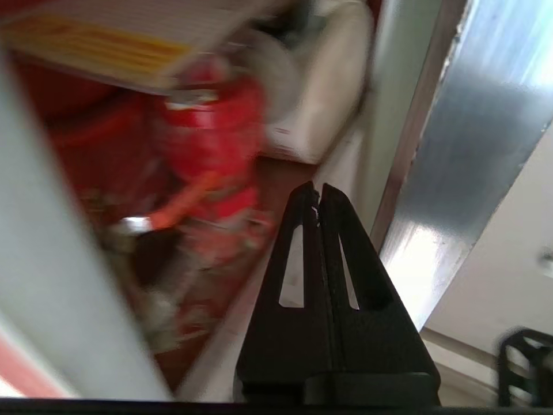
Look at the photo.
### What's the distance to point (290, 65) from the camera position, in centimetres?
40.1 cm.

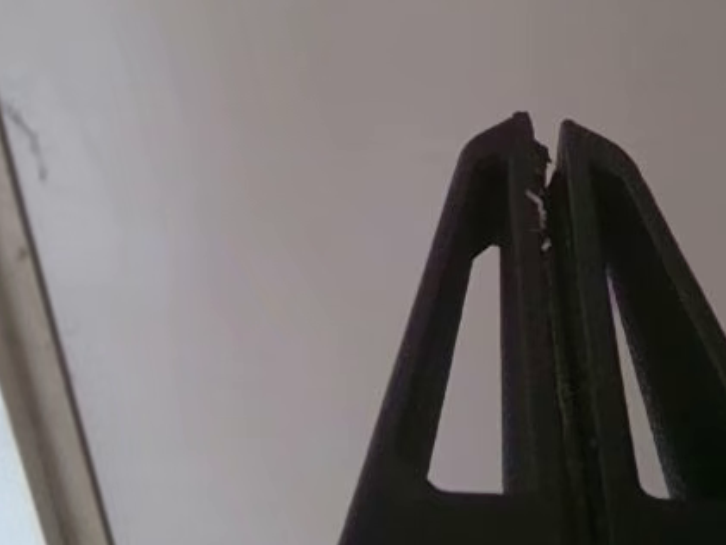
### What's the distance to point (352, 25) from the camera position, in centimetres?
65.2 cm.

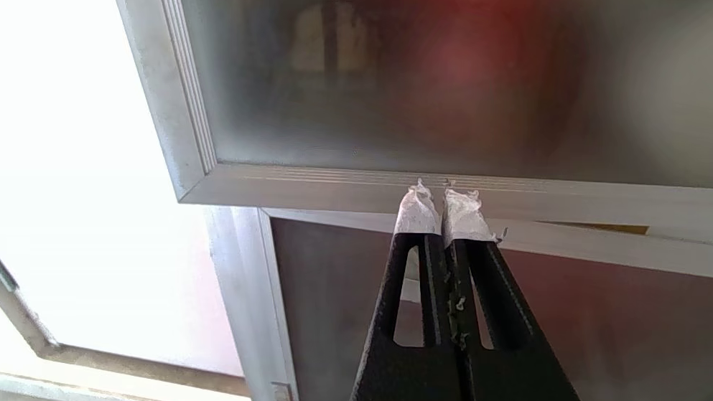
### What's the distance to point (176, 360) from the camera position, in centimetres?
105.6 cm.

